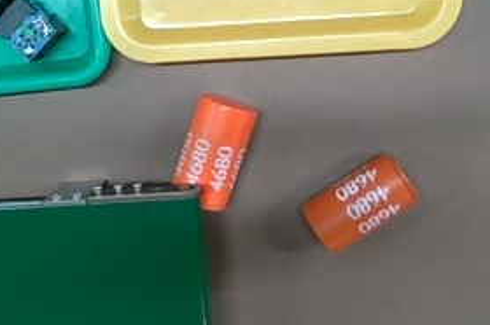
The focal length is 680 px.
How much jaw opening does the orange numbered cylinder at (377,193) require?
around 46 millimetres
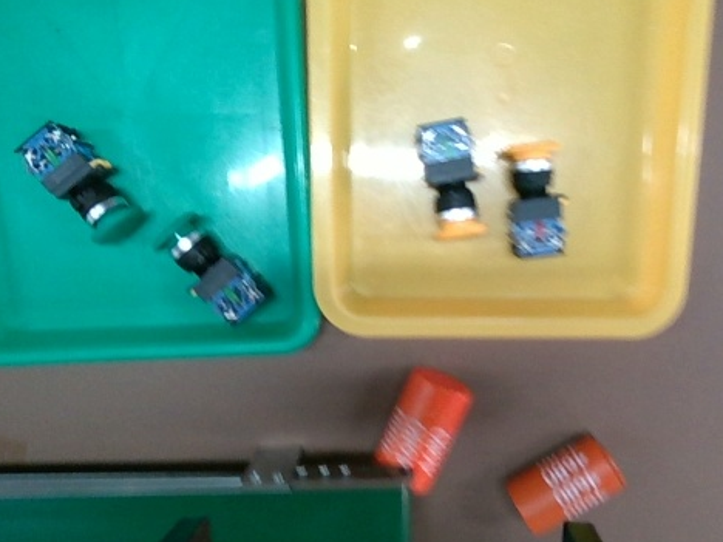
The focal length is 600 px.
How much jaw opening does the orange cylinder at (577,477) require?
around 49 millimetres
